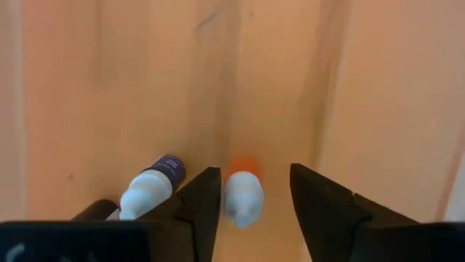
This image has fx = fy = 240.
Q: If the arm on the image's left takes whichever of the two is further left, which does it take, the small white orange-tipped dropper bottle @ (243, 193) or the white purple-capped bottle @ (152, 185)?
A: the white purple-capped bottle
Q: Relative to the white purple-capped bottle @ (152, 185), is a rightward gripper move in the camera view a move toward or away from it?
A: away from
